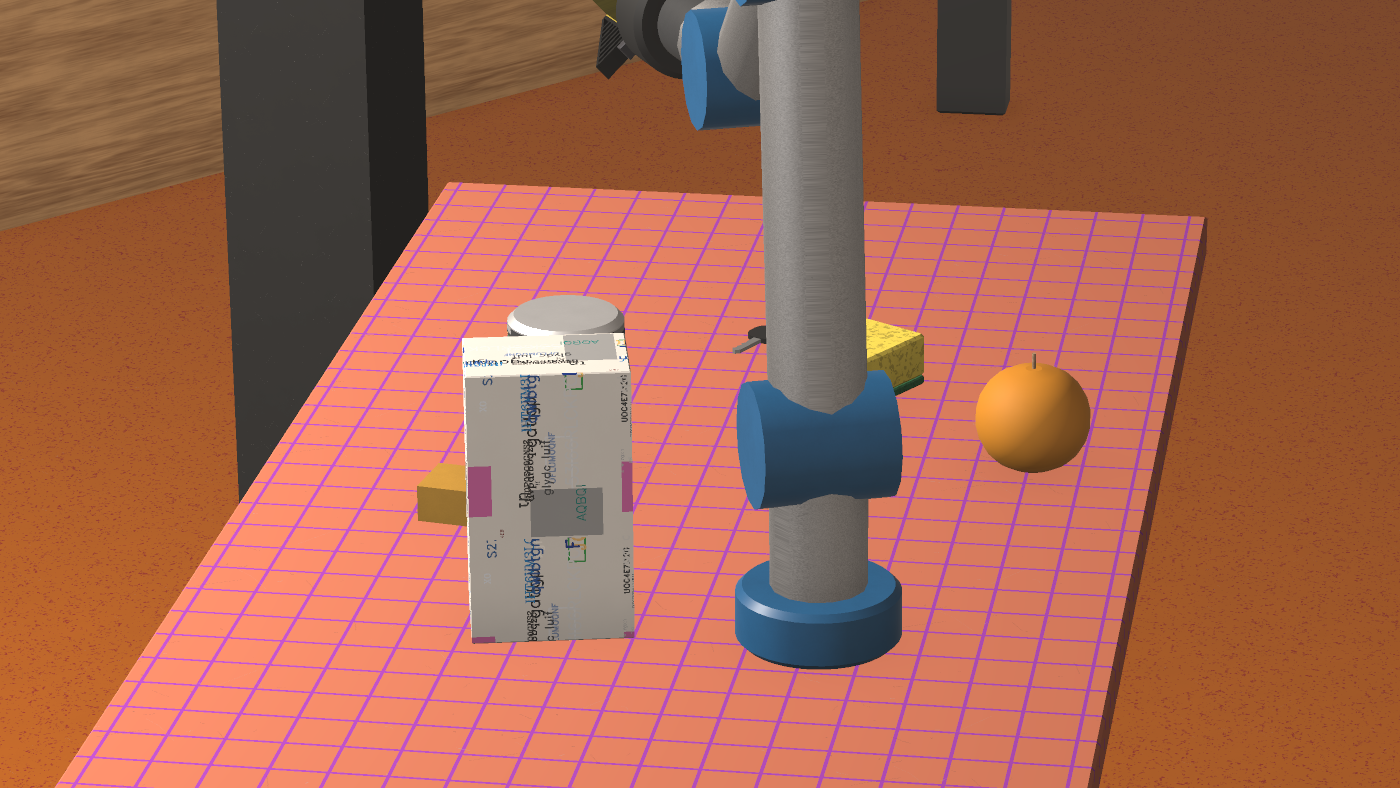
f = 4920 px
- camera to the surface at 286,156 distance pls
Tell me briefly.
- About 483 centimeters.
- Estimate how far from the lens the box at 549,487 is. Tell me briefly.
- Around 286 centimeters.
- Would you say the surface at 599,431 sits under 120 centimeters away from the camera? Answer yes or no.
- No
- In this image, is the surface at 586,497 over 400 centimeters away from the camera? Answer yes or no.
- No
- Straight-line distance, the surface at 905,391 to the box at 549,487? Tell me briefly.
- Looks like 47 centimeters.
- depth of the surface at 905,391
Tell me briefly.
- About 327 centimeters from the camera.
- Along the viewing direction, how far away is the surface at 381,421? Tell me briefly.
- The camera is 323 centimeters from the surface at 381,421.
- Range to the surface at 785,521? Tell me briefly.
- About 285 centimeters from the camera.
